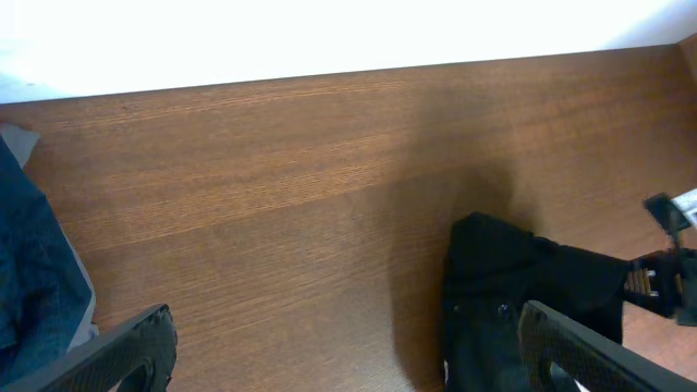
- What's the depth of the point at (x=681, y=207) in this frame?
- 35.7 centimetres
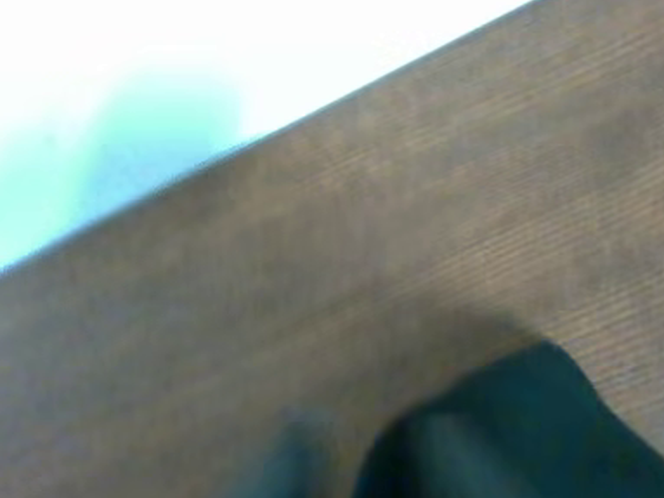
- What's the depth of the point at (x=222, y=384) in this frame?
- 21.3 centimetres
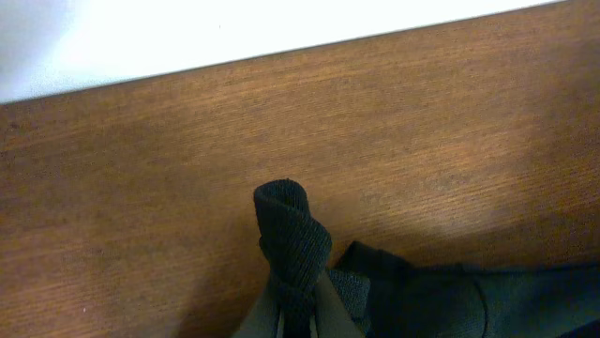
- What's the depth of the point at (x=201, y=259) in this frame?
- 18.0 centimetres
